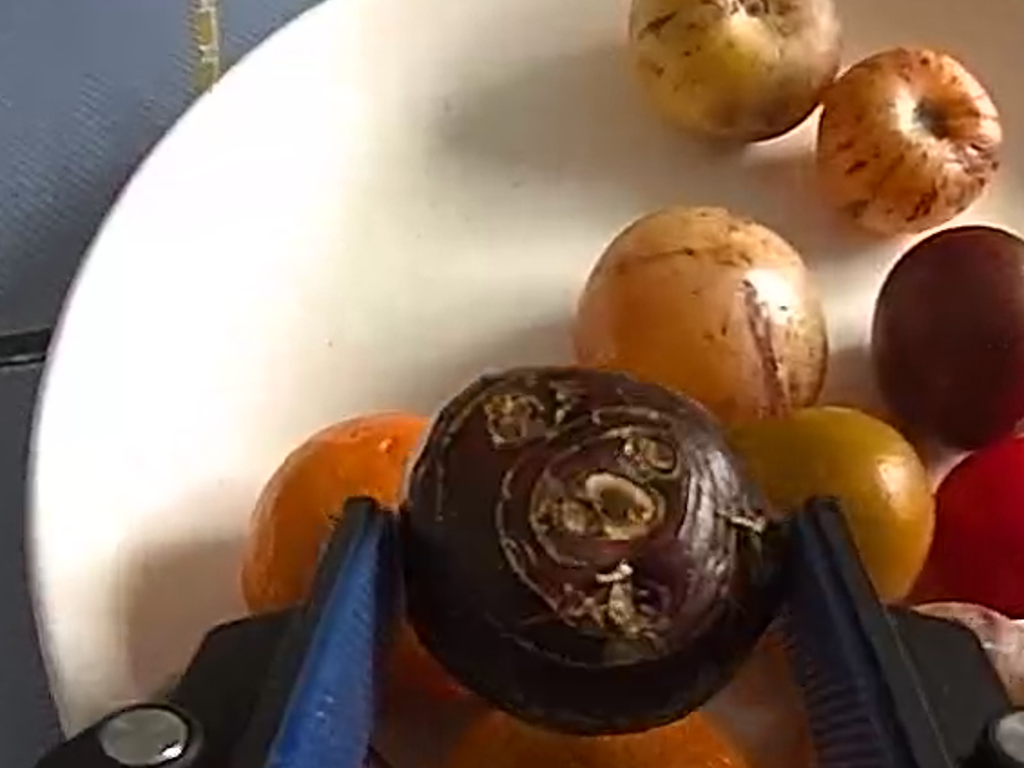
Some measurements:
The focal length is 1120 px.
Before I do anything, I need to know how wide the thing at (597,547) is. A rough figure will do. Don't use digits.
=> Thirty-nine millimetres.
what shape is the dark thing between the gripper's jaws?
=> round, like a ball
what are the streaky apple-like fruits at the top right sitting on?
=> they're sitting on a white plate.
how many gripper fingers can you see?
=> there are two gripper fingers.
